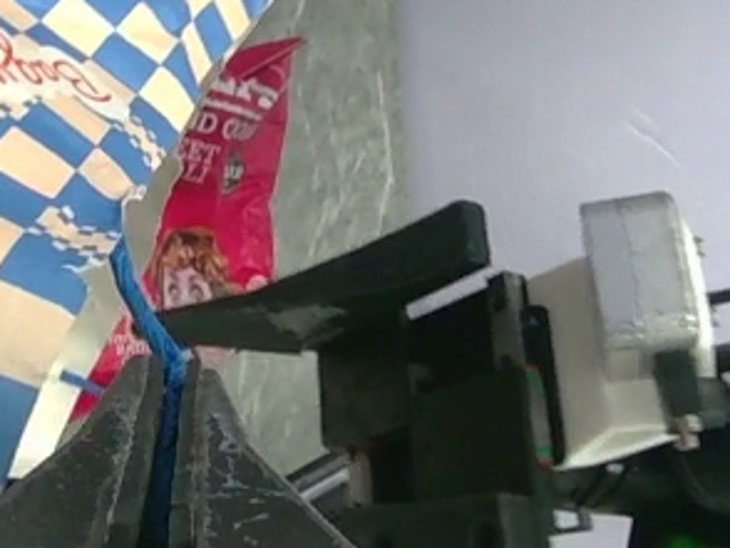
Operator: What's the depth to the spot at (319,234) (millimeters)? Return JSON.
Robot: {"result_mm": 785}
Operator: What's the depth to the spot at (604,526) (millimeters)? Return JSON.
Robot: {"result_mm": 931}
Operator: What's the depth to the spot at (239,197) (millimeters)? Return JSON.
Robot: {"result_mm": 627}
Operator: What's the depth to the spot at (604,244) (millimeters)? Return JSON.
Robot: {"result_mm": 260}
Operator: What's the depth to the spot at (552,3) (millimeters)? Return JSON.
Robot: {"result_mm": 875}
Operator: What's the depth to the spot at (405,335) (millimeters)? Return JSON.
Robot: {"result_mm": 335}
